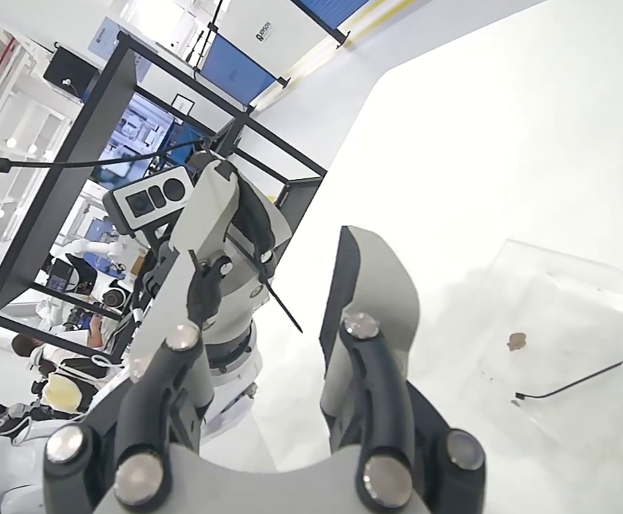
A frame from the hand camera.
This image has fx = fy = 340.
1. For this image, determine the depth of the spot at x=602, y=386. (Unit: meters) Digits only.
0.205
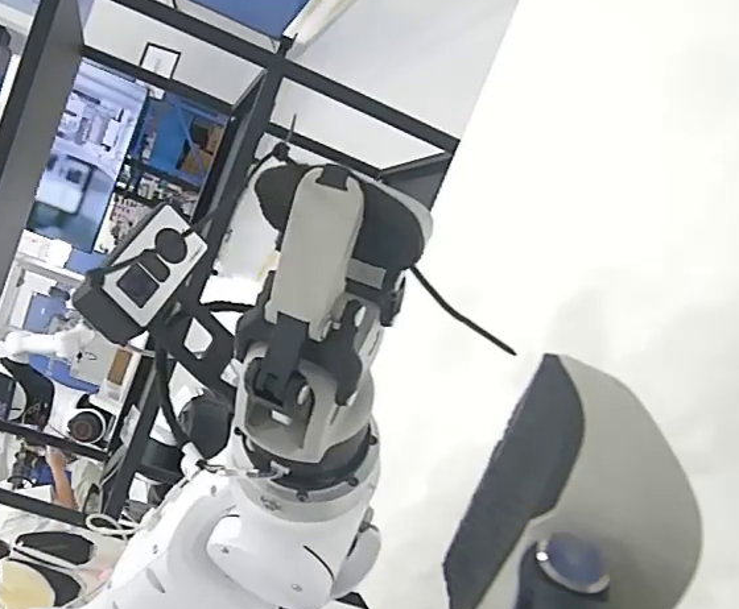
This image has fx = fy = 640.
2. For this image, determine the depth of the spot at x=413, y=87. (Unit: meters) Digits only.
2.181
